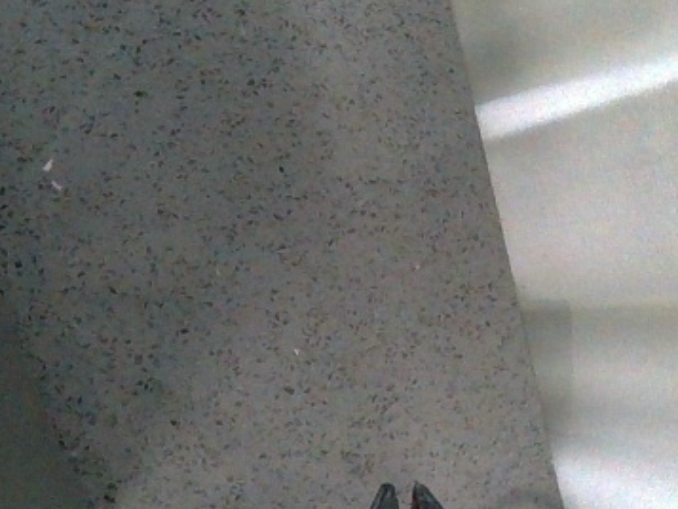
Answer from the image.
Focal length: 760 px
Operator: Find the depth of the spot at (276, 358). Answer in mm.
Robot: Around 294 mm.
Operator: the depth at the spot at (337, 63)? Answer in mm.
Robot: The spot at (337, 63) sits about 313 mm away.
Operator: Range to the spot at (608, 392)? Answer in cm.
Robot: Close to 35.9 cm.
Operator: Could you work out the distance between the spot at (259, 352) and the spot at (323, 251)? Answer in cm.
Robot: approx 4.8 cm
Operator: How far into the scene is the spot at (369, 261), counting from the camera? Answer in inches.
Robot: It's roughly 12.4 in from the lens.
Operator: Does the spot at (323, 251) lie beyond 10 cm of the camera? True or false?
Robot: True
